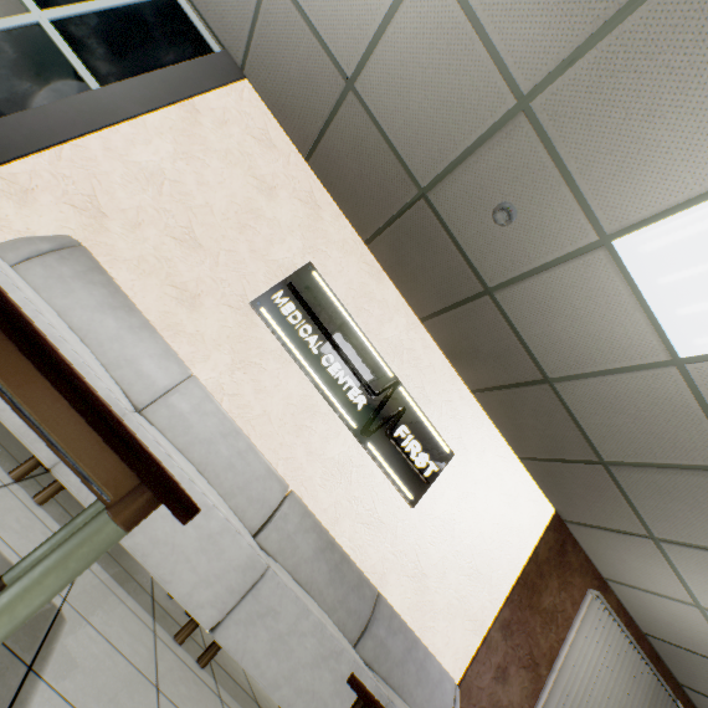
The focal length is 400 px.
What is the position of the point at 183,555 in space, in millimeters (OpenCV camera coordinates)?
(-928, 1097, 2110)

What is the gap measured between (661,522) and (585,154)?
11.2ft

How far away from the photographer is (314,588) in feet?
9.83

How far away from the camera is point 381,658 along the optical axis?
3132 millimetres

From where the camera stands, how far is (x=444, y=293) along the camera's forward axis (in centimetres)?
386

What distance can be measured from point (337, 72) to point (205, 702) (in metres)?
4.13

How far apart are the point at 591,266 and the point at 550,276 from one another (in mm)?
292

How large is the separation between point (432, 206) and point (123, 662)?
3415 mm

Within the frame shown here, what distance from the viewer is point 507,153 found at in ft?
8.89

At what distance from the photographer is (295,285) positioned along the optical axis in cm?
370

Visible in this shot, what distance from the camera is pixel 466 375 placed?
4359 millimetres

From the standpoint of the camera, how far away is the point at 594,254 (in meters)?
2.72

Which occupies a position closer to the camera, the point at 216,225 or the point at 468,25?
the point at 468,25

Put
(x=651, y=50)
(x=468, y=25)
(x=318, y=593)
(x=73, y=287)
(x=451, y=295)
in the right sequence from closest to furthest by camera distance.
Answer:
(x=651, y=50) < (x=468, y=25) < (x=73, y=287) < (x=318, y=593) < (x=451, y=295)

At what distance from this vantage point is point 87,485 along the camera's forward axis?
2.50ft

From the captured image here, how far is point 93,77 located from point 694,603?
755 cm

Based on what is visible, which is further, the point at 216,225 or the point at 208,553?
the point at 216,225

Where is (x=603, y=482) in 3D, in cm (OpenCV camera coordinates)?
(247, 128, 393)

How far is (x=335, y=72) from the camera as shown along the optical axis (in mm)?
3219

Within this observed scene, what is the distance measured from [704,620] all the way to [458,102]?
18.2ft

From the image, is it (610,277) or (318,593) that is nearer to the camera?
(610,277)

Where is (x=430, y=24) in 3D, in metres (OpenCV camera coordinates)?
(0.48, -2.06, 2.57)

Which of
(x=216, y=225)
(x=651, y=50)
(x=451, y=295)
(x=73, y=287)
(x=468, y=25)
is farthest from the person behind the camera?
(x=451, y=295)
